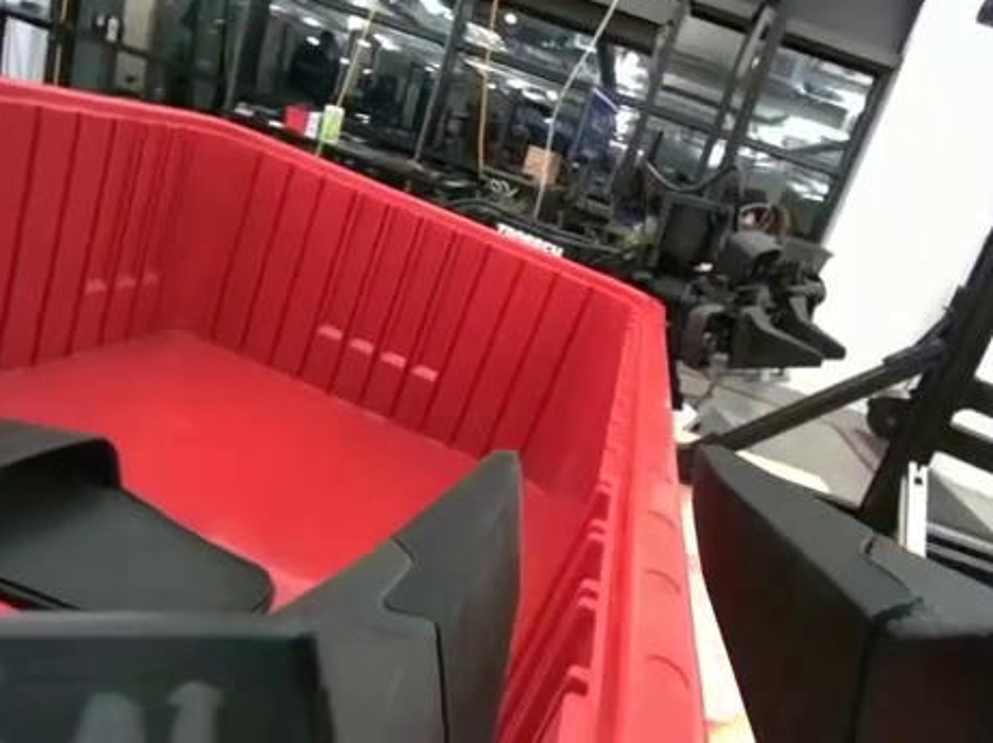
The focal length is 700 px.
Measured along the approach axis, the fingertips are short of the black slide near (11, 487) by 8 in.
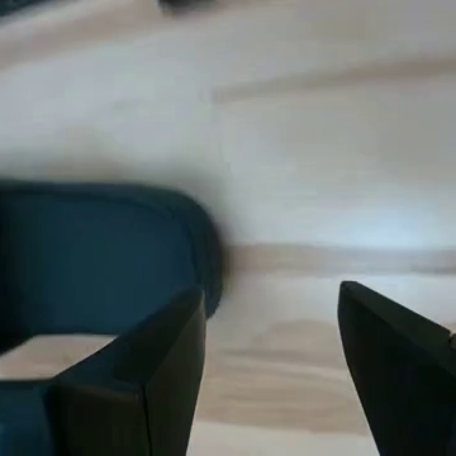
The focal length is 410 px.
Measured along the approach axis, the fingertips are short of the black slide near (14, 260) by 5 in.
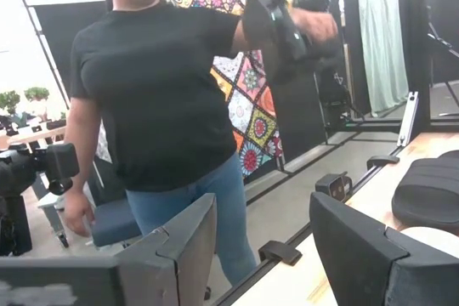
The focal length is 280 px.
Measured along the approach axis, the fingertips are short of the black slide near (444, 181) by 10 in.
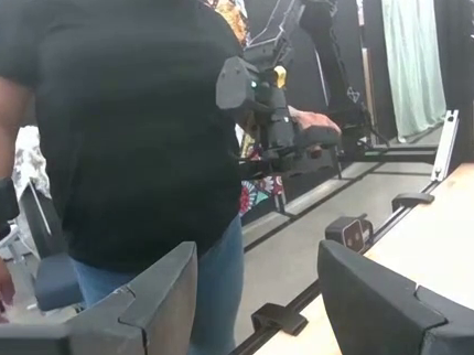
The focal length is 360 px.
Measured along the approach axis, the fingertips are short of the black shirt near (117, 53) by 15 in.
